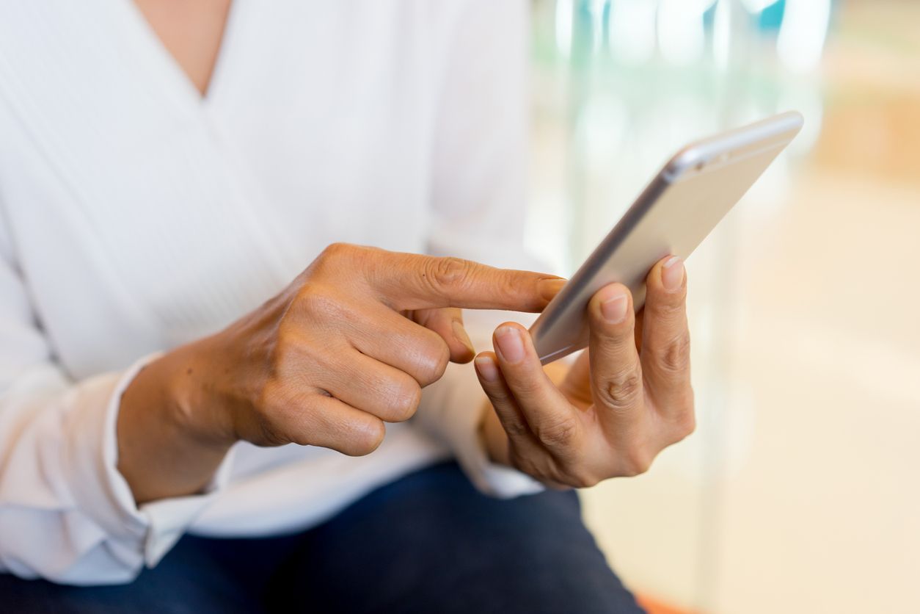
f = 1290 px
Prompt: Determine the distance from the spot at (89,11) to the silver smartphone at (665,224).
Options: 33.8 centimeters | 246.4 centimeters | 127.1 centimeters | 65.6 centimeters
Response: 33.8 centimeters

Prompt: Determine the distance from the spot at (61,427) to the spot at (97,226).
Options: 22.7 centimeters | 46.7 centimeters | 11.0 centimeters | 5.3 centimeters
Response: 11.0 centimeters

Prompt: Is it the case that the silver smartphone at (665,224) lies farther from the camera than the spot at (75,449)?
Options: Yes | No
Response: No

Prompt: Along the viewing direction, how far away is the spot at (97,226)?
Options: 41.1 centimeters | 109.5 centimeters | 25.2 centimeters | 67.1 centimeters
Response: 67.1 centimeters

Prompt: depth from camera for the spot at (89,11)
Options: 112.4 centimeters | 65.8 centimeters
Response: 65.8 centimeters

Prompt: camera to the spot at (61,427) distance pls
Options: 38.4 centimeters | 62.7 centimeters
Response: 62.7 centimeters

